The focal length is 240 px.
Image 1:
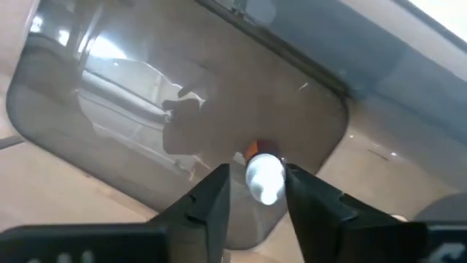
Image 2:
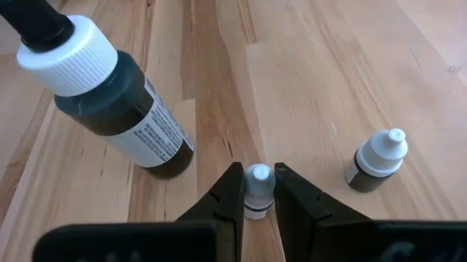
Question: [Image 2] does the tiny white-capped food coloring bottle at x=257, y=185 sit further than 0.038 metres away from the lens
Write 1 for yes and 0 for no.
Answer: 1

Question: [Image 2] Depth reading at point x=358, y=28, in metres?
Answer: 0.190

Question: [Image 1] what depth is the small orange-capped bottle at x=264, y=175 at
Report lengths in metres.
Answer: 0.101

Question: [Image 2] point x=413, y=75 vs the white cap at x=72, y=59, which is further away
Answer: point x=413, y=75

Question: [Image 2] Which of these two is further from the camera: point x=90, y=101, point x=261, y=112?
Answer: point x=261, y=112

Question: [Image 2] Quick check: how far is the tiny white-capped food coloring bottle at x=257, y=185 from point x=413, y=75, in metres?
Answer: 0.143

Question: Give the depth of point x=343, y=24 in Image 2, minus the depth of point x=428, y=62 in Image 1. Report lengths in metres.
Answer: 0.082

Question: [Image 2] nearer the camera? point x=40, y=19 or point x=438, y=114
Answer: point x=40, y=19

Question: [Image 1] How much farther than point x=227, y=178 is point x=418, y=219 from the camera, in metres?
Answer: 0.054

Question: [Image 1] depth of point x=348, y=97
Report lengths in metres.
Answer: 0.128

